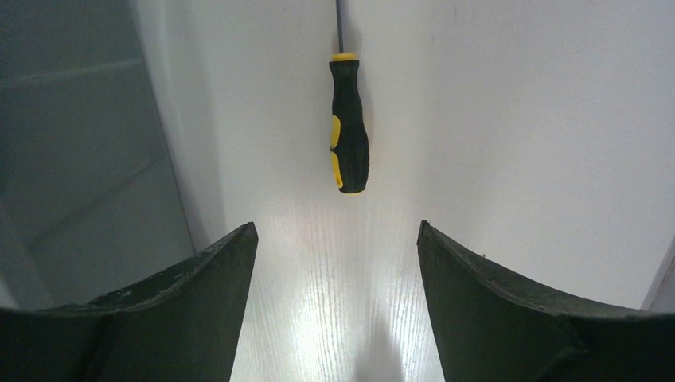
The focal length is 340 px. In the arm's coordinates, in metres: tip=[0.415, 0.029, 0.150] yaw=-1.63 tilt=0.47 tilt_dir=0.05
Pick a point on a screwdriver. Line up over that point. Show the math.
Screwdriver: at (350, 153)
Where the gripper would land: (345, 152)
Offset right in the picture ~ 0.004 m
Offset up in the picture ~ -0.001 m
Picture right, in the arm's axes = (cos(yaw), sin(yaw)) = (cos(-1.63), sin(-1.63)) = (-0.059, -0.998)
Picture up, in the arm's axes = (-sin(yaw), cos(yaw)) = (0.998, -0.059)
Move = offset right * picture right + offset up * picture up = 0.004 * (-0.059, -0.998) + (-0.001) * (0.998, -0.059) = (-0.001, -0.004) m
New position = tip + move = (0.415, 0.029) + (-0.001, -0.004) = (0.414, 0.025) m
Length of the move = sqrt((-0.001)**2 + (-0.004)**2) = 0.004 m
Lined up to begin with (within 0.02 m)? 0.004 < 0.02, so yes
